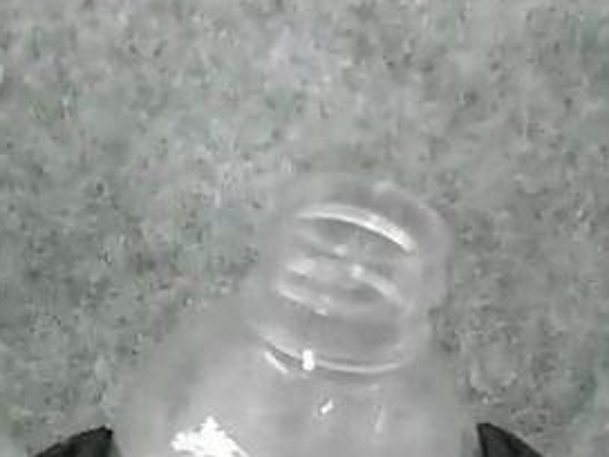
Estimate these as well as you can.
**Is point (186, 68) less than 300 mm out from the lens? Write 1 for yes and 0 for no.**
1

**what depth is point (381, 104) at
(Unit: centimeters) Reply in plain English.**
Along the camera's viewing axis, point (381, 104) is 15.9 cm out.

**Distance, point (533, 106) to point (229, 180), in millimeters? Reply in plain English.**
As the crow flies, point (533, 106) to point (229, 180) is 48 mm.

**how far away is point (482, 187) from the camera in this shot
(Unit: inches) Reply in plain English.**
The distance between the lens and point (482, 187) is 6.3 in.

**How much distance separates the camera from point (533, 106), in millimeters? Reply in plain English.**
The depth of point (533, 106) is 159 mm.

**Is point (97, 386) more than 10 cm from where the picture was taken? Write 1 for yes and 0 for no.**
1

